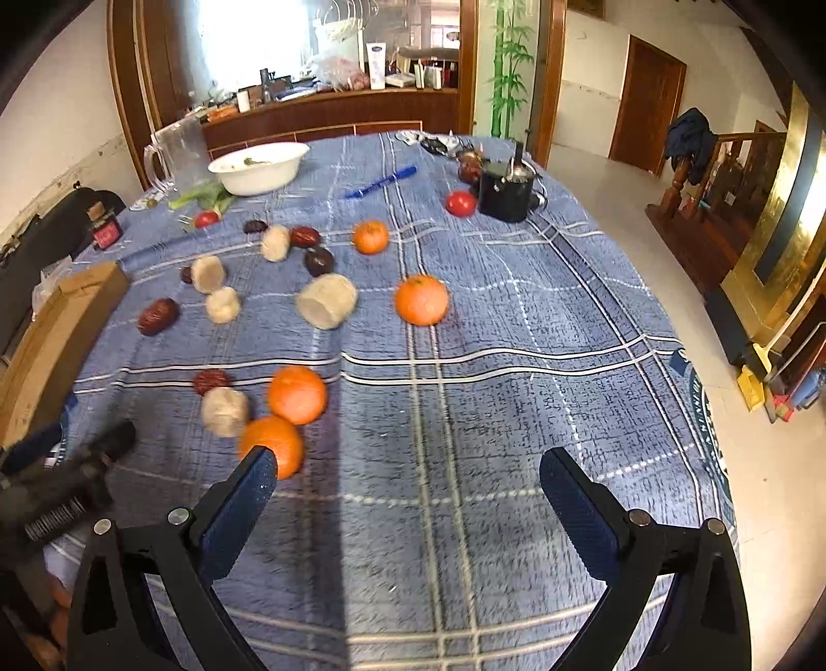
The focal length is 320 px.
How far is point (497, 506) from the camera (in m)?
0.14
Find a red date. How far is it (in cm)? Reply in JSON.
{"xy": [210, 380], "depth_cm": 17.8}
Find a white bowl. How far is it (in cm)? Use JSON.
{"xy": [258, 165], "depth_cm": 32.5}
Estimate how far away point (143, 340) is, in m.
0.22
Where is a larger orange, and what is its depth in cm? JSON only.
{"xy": [421, 300], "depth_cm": 20.3}
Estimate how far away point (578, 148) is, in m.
3.10
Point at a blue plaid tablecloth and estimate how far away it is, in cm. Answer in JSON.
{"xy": [517, 413], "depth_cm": 17.0}
